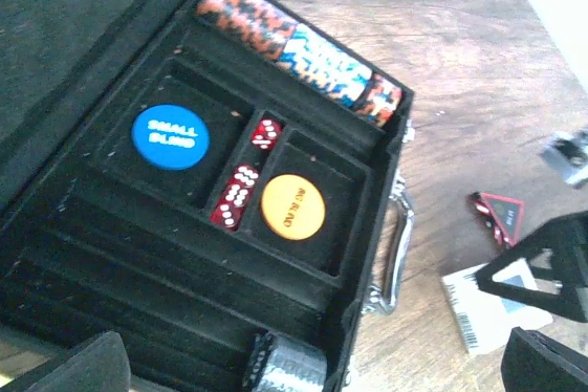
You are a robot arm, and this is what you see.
If the blue disc located at (170,135) and the orange disc located at (298,204) traded places in a tray, with the orange disc located at (298,204) moving to where the blue disc located at (170,135) is, which way in the image would the orange disc located at (298,204) move, left or right?
Answer: left
Suppose someone exchanges the positions of the orange disc located at (298,204) and the blue disc located at (170,135); where would the blue disc located at (170,135) sit relative to the orange disc located at (298,204) in the photo, left or right?
Answer: right
